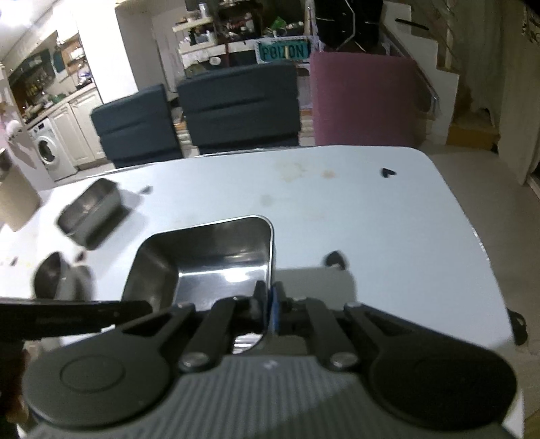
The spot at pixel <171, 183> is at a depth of 460 millimeters.
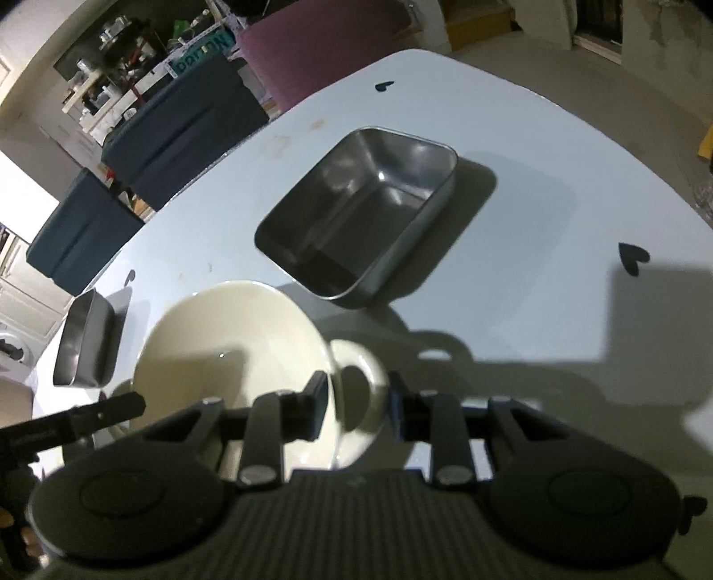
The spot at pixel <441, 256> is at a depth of 224 millimeters.
